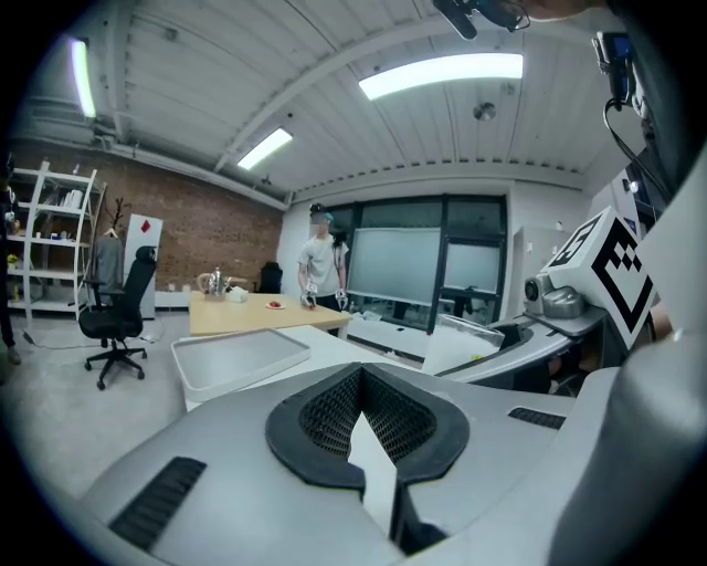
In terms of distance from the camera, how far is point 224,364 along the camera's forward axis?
0.351 meters

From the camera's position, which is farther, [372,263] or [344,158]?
[372,263]

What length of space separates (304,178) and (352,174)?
1.038 m

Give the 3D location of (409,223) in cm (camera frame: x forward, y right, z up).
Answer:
(274.5, 88.8, 99.2)

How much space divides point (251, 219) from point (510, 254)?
4.812 metres

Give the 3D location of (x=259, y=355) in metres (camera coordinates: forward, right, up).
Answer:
(0.445, -0.303, -0.228)

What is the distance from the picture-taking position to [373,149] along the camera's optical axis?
6.611 feet

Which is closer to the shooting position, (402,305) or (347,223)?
(402,305)

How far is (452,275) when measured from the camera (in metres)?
2.312

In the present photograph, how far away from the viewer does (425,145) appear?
68.64 inches

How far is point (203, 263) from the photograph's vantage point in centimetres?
258.2

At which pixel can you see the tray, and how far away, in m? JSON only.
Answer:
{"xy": [238, 354], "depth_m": 0.416}

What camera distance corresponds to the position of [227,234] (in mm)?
2896

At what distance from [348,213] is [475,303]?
2.887m

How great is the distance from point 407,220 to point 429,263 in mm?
868

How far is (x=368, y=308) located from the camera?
9.887ft

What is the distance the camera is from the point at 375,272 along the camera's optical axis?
2978 millimetres

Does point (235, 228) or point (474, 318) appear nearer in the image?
point (474, 318)
